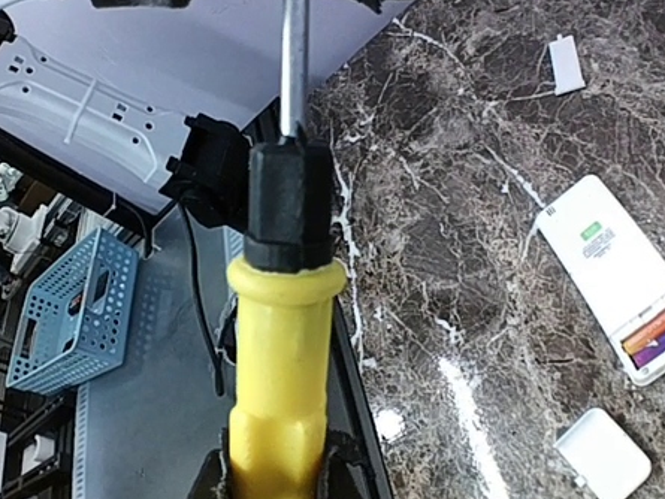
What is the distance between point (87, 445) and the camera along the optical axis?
24.58 inches

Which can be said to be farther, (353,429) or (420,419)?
(353,429)

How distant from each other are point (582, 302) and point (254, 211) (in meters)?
0.291

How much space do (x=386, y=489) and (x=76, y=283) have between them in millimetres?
630

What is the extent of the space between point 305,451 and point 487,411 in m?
0.272

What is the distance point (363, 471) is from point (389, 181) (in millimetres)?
256

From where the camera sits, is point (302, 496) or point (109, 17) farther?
point (109, 17)

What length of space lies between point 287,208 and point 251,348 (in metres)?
0.023

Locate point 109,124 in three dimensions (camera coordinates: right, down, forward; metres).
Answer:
(-0.191, -0.106, 0.401)

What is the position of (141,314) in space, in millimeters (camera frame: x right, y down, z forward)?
(-265, 94, 676)

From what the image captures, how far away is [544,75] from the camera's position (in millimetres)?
396

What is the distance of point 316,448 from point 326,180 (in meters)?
0.044

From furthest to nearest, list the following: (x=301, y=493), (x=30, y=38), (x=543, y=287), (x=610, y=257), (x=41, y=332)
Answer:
(x=41, y=332) → (x=30, y=38) → (x=543, y=287) → (x=610, y=257) → (x=301, y=493)

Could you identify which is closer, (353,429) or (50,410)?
(353,429)

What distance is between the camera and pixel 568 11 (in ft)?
1.315

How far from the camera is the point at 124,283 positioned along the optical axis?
70.2cm

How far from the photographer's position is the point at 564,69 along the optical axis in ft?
1.252

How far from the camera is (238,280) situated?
0.252 feet

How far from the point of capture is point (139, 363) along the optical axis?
0.624 metres

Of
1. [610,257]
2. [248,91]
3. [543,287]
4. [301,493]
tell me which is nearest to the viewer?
[301,493]

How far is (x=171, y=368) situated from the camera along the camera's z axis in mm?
570

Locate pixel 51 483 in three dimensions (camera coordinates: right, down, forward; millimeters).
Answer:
(-421, 373, 654)

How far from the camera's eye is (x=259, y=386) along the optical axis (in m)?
0.078
